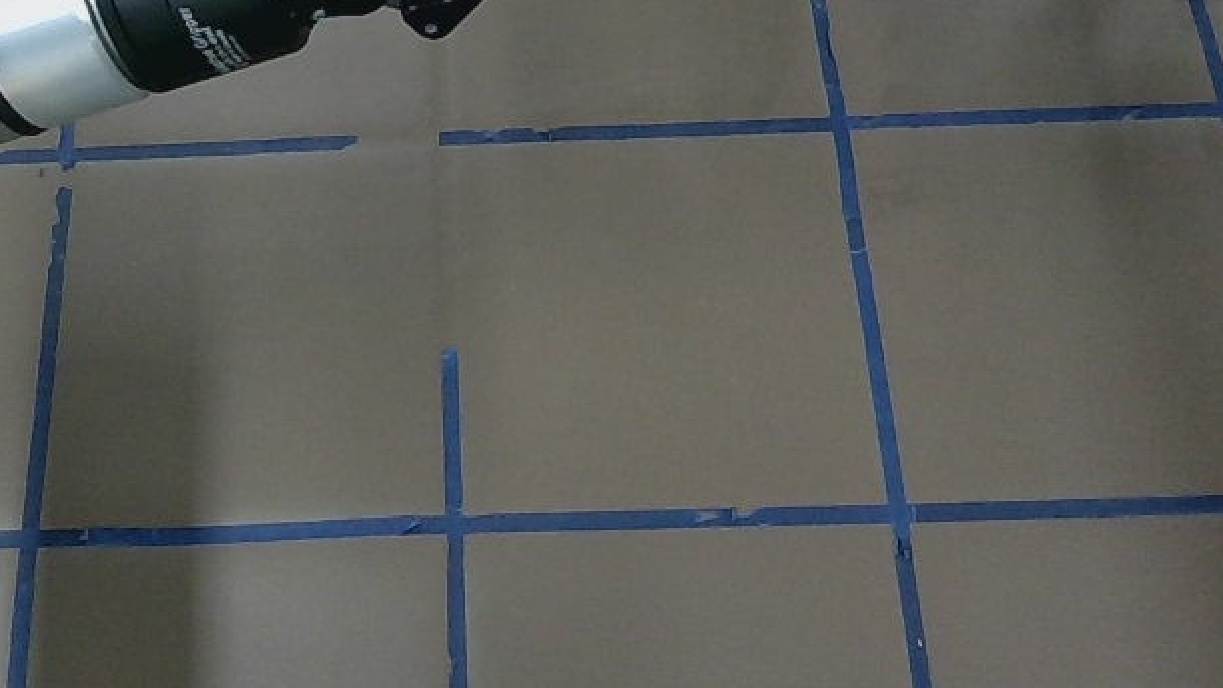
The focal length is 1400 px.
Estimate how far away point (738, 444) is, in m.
0.795
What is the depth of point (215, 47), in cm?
47.3
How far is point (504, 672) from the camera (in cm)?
74.9
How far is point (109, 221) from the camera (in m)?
0.871
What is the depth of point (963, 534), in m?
0.769
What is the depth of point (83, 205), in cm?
87.7
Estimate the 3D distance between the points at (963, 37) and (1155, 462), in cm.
28.0
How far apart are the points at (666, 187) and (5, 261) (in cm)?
41.2
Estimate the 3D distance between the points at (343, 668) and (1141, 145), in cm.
57.1
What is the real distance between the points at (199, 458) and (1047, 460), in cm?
47.7
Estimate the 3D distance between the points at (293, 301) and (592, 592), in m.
0.240
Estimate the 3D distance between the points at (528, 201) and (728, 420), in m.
0.177
